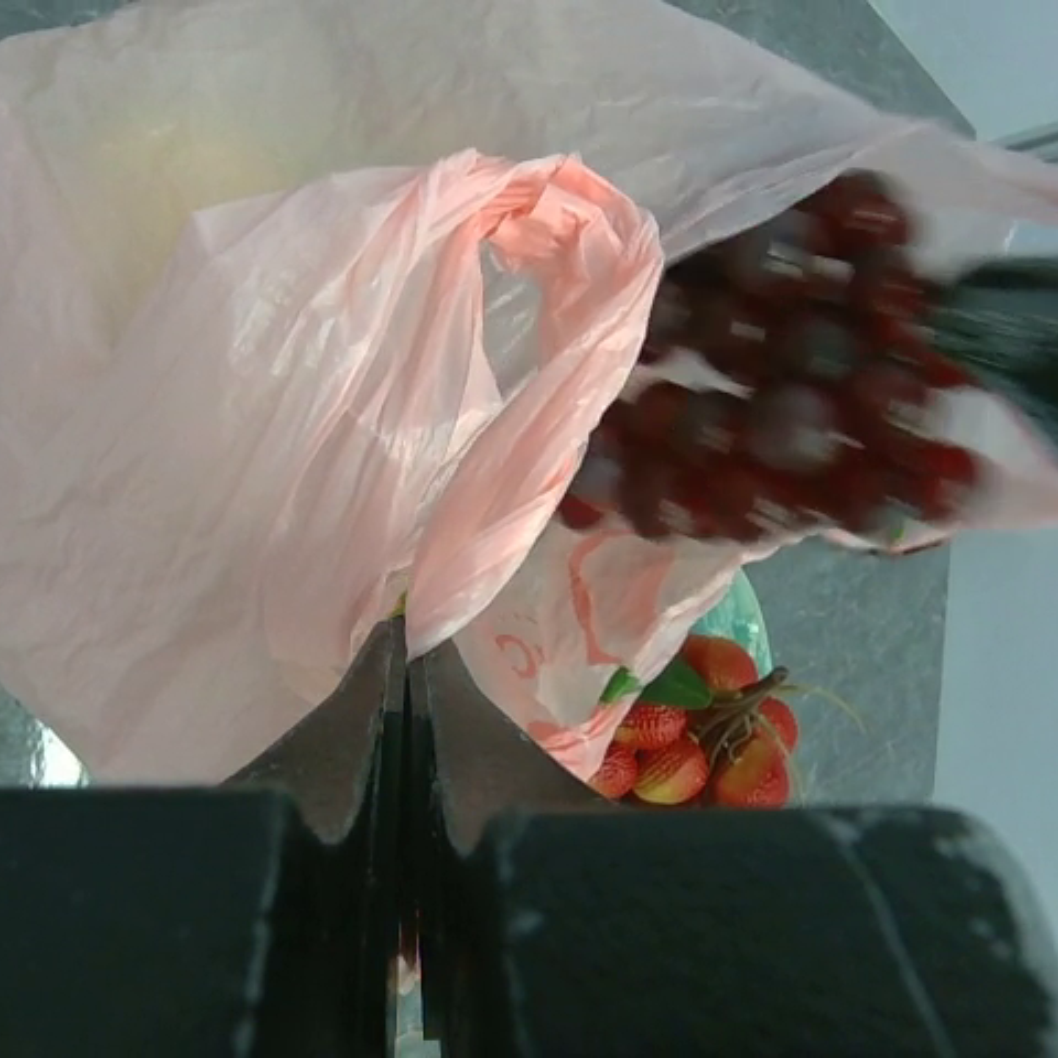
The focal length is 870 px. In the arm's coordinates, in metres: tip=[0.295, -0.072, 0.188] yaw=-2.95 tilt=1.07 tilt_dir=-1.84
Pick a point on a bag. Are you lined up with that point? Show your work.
Bag: at (245, 505)
Going straight down, the gripper lands at: (80, 600)
Gap right in the picture ≈ -0.014 m, after correcting for the viewing angle (in raw pixels, the point is right of the landing spot)
Gap up in the picture ≈ 0.025 m
Picture right, in the arm's axes = (cos(yaw), sin(yaw)) = (cos(-2.95), sin(-2.95)) = (-0.982, -0.190)
Picture up, in the arm's axes = (-sin(yaw), cos(yaw)) = (0.190, -0.982)
Move = gap right * picture right + gap up * picture up = -0.014 * (-0.982, -0.190) + 0.025 * (0.190, -0.982) = (0.018, -0.022) m
Goal = tip + move = (0.295, -0.072) + (0.018, -0.022) = (0.313, -0.094) m
Distance to move = sqrt(0.018^2 + (-0.022)^2) = 0.028 m
Lined up (within 0.02 m)? 0.028 >= 0.02, so no
